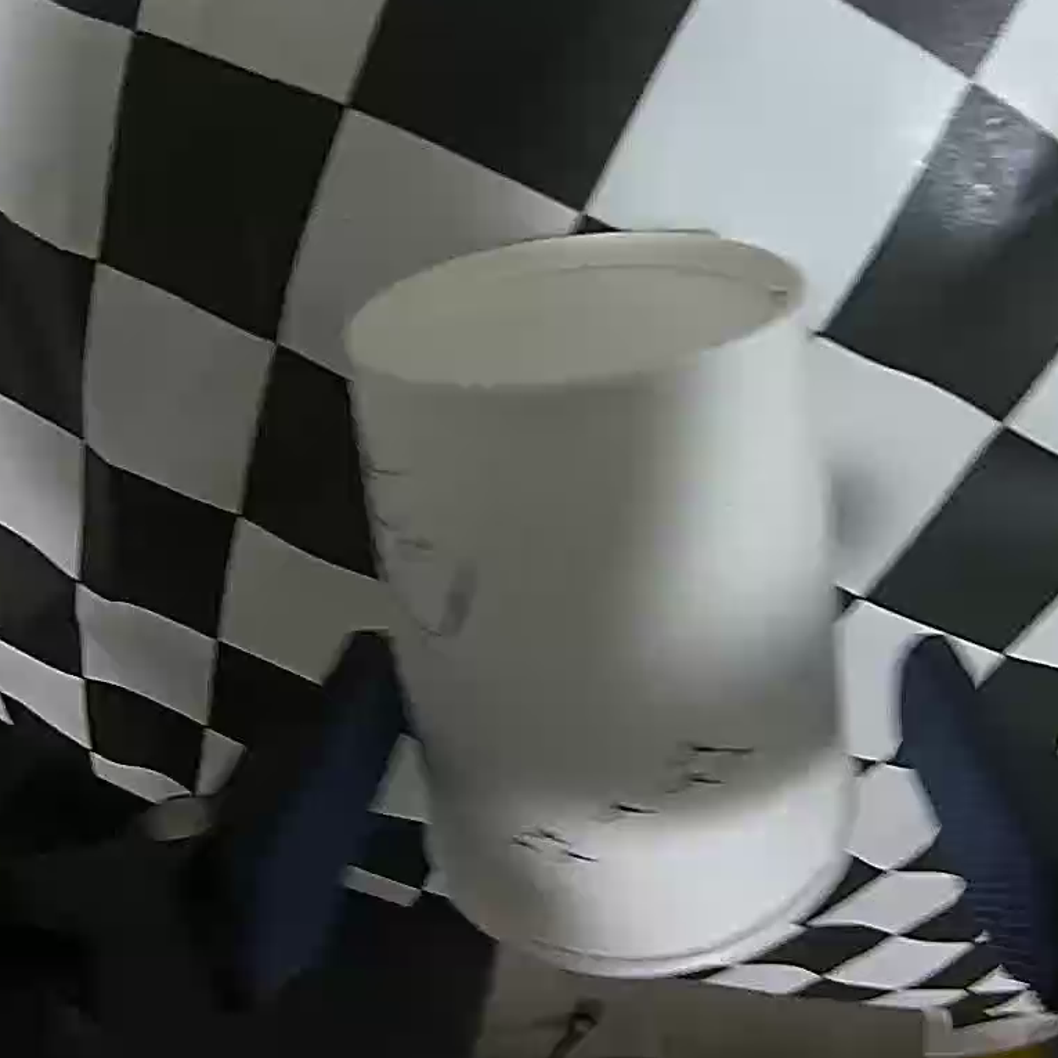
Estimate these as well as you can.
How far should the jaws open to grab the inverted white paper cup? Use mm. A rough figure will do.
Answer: about 53 mm
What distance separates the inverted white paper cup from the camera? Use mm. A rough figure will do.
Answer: about 82 mm
